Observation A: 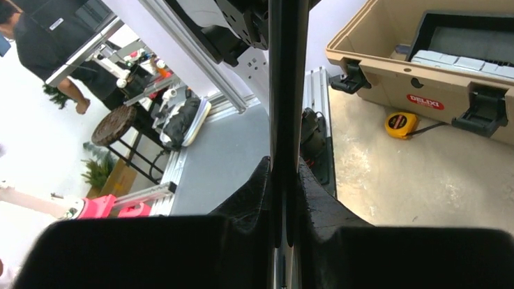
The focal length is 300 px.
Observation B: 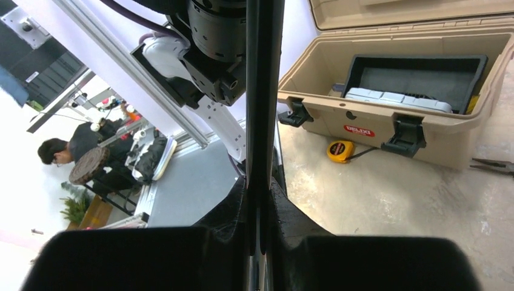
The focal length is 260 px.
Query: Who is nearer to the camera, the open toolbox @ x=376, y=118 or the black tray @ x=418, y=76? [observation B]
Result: the open toolbox
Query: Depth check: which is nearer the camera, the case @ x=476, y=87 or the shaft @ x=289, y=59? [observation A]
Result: the shaft
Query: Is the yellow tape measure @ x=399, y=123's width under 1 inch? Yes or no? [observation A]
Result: no
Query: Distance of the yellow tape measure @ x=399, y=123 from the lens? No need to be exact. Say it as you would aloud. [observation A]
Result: twenty-six inches
